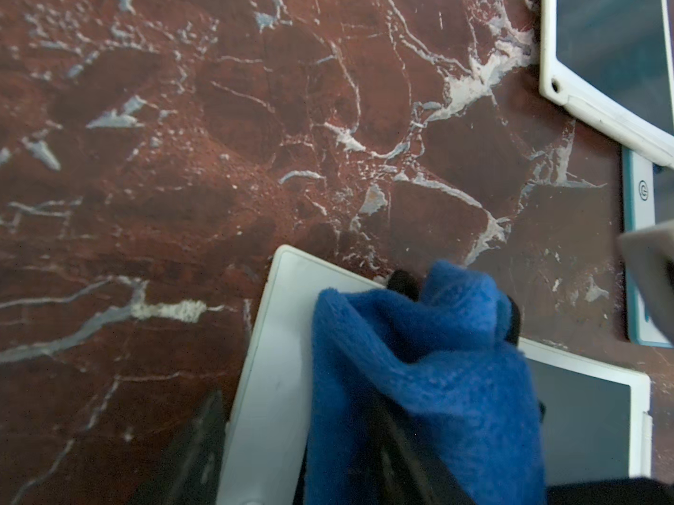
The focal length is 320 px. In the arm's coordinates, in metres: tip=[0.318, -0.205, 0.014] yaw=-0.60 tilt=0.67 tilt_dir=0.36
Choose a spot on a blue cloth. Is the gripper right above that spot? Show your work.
Blue cloth: at (427, 352)
Where the gripper would land: (280, 382)
Offset right in the picture ~ 0.031 m
Offset up in the picture ~ 0.014 m
Picture right, in the arm's axes = (cos(yaw), sin(yaw)) = (cos(-0.60), sin(-0.60)) = (0.825, -0.565)
Picture up, in the arm's axes = (-sin(yaw), cos(yaw)) = (0.565, 0.825)
Move = offset right * picture right + offset up * picture up = 0.031 * (0.825, -0.565) + 0.014 * (0.565, 0.825) = (0.033, -0.006) m
Goal = tip + move = (0.318, -0.205) + (0.033, -0.006) = (0.351, -0.211) m
Distance to move = sqrt(0.033**2 + (-0.006)**2) = 0.034 m
Lined up (within 0.02 m)? 0.034 >= 0.02, so no
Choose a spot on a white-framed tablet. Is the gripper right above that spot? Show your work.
White-framed tablet: at (607, 76)
Where the gripper would land: (280, 382)
Offset right in the picture ~ 0.212 m
Offset up in the picture ~ 0.138 m
Picture right, in the arm's axes = (cos(yaw), sin(yaw)) = (cos(-0.60), sin(-0.60)) = (0.825, -0.565)
Picture up, in the arm's axes = (-sin(yaw), cos(yaw)) = (0.565, 0.825)
Move = offset right * picture right + offset up * picture up = 0.212 * (0.825, -0.565) + 0.138 * (0.565, 0.825) = (0.253, -0.006) m
Goal = tip + move = (0.318, -0.205) + (0.253, -0.006) = (0.571, -0.211) m
Distance to move = sqrt(0.253**2 + (-0.006)**2) = 0.253 m
Lined up (within 0.02 m)? 0.253 >= 0.02, so no
